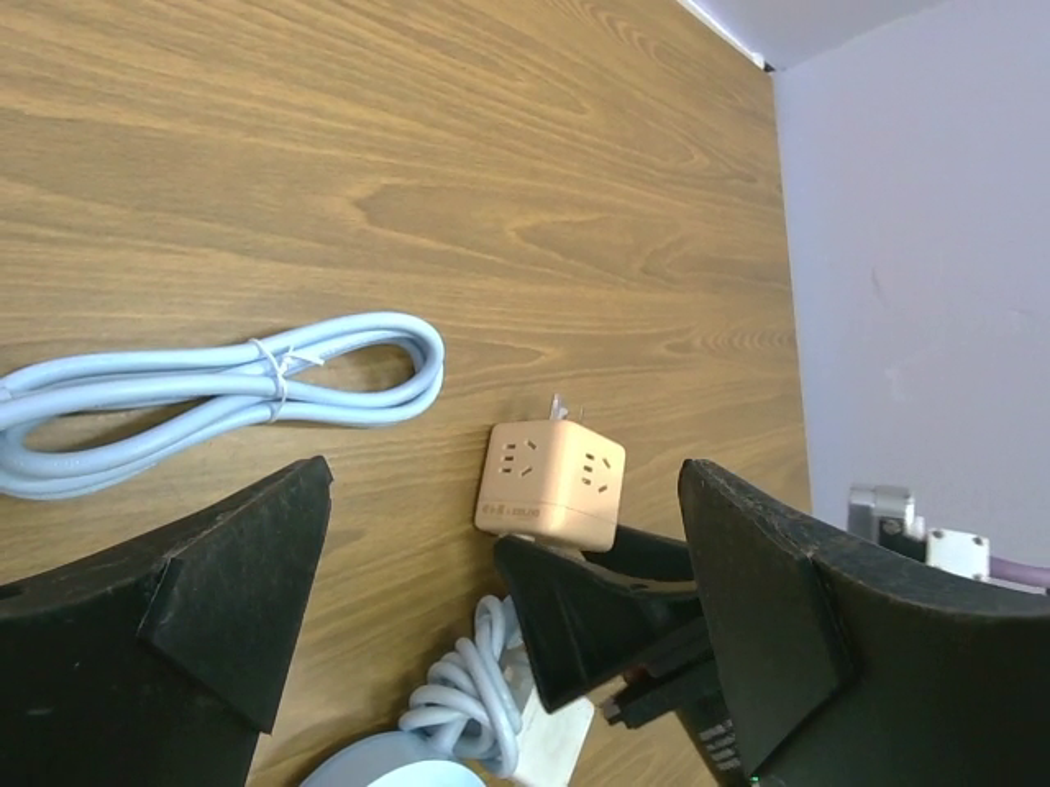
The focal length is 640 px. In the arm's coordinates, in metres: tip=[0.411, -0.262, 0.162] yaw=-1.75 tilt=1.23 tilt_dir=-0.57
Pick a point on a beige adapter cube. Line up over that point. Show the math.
Beige adapter cube: at (552, 479)
Where the gripper would land: (236, 489)
Offset right in the picture ≈ 0.127 m
Offset up in the picture ≈ 0.007 m
Picture right, in the arm's axes = (cos(yaw), sin(yaw)) = (cos(-1.75), sin(-1.75)) = (-0.178, -0.984)
Picture up, in the arm's axes = (-sin(yaw), cos(yaw)) = (0.984, -0.178)
Move = offset right · picture right + offset up · picture up = 0.127 · (-0.178, -0.984) + 0.007 · (0.984, -0.178) = (-0.016, -0.126) m
New position = tip + move = (0.411, -0.262) + (-0.016, -0.126) = (0.395, -0.388) m
Length of the move = √((-0.016)² + (-0.126)²) = 0.127 m
Already lined up (within 0.02 m)? 0.127 ≥ 0.02, so no
